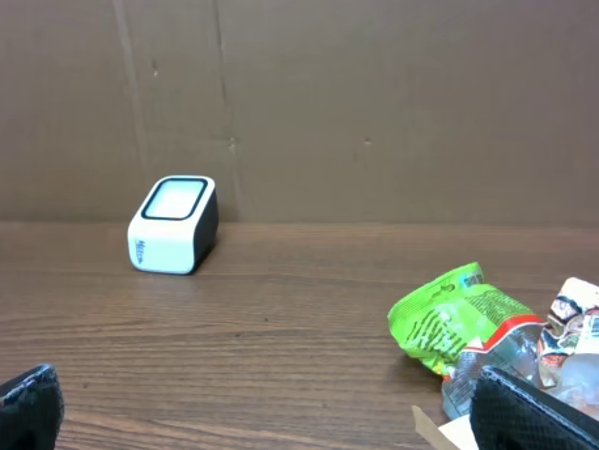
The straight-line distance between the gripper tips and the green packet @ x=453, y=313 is 0.291 m.
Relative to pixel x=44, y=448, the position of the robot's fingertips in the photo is higher.
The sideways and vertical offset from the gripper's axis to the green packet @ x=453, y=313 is 0.151 m to the right and 0.129 m down.
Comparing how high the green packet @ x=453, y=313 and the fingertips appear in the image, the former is higher.
